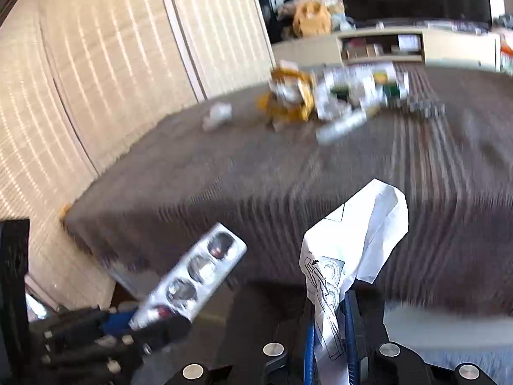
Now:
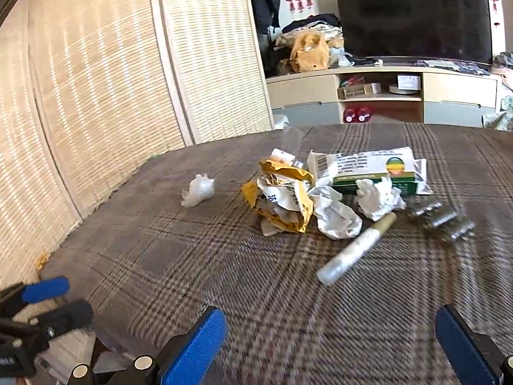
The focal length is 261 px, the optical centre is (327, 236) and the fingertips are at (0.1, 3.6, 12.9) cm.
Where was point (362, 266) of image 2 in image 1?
[352, 135]
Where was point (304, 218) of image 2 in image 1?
[306, 106]
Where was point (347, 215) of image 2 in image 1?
[340, 105]
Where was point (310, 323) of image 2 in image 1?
[309, 163]
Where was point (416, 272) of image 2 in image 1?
[395, 135]
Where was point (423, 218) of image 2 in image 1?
[403, 108]
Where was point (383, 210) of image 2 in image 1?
[369, 99]
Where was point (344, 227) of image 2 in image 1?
[338, 110]
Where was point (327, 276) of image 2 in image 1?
[324, 138]
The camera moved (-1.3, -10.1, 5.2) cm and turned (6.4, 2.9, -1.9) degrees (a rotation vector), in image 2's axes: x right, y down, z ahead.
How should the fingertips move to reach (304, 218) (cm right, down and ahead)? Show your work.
Same point in image 1: (306, 106)
Lens distortion: too large to triangulate
Estimated depth ≈ 22.4 cm
Right of the camera = (x − centre x) × depth / focal length = (304 − 327) × 22.4 / 261 = -2.0 cm
Down from the camera = (y − centre y) × depth / focal length = (218 − 236) × 22.4 / 261 = -1.5 cm
From the fingertips = (right, down, depth) − fingertips = (-2.0, -1.5, 22.4) − (0.1, 3.6, 12.9) = (-2.1, -5.1, 9.5) cm
Would closing now pinch that exact spot? no
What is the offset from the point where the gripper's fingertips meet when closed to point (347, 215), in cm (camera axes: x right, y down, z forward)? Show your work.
Same point in image 1: (340, 105)
Lens distortion: too large to triangulate
Estimated depth ≈ 24.6 cm
Right of the camera = (x − centre x) × depth / focal length = (347 − 327) × 24.6 / 261 = 1.9 cm
Down from the camera = (y − centre y) × depth / focal length = (215 − 236) × 24.6 / 261 = -2.0 cm
From the fingertips = (right, down, depth) − fingertips = (1.9, -2.0, 24.6) − (0.1, 3.6, 12.9) = (1.8, -5.6, 11.7) cm
Would closing now pinch that exact spot? no
